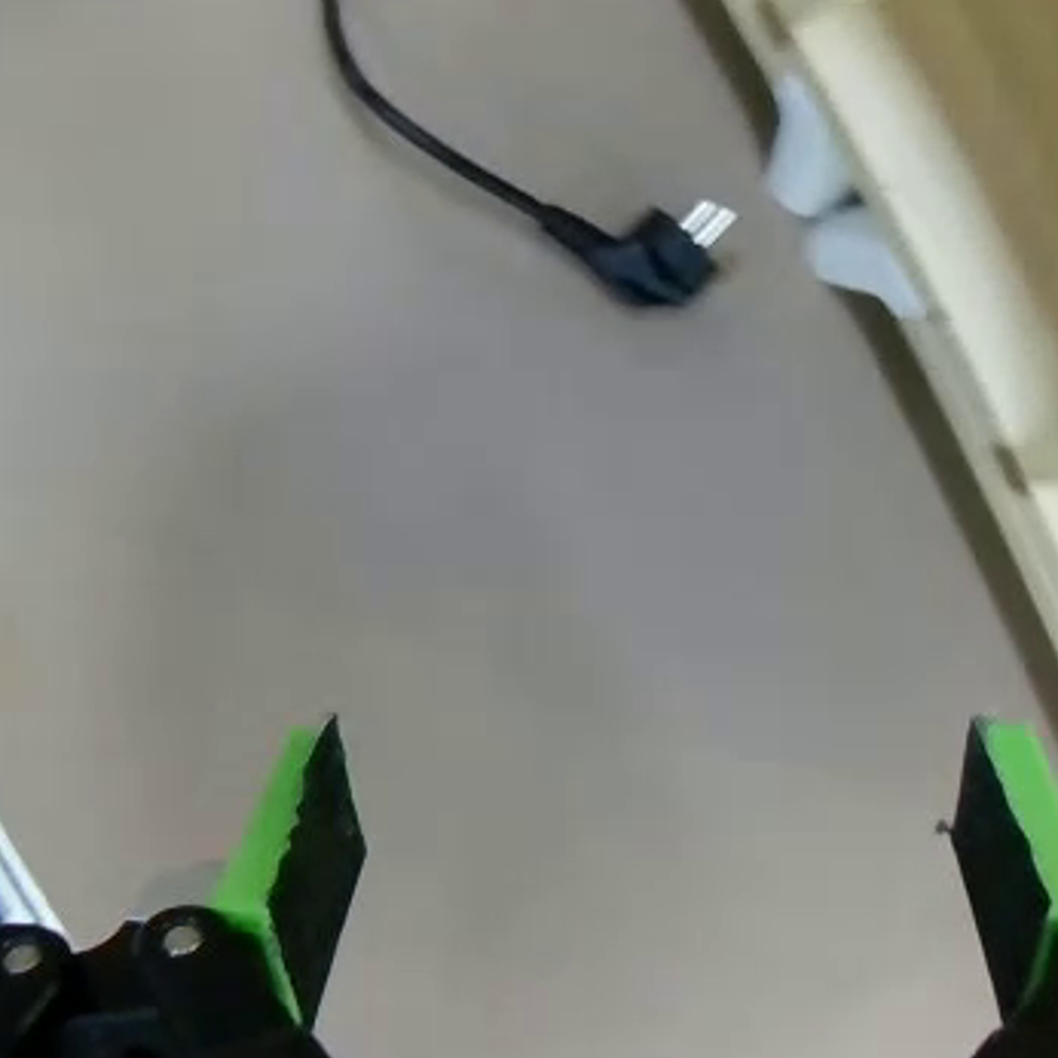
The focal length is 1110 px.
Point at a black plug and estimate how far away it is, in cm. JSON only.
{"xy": [655, 264], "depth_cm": 41.1}
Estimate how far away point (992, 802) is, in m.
0.118
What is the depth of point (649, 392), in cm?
43.3
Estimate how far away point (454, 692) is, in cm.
40.4
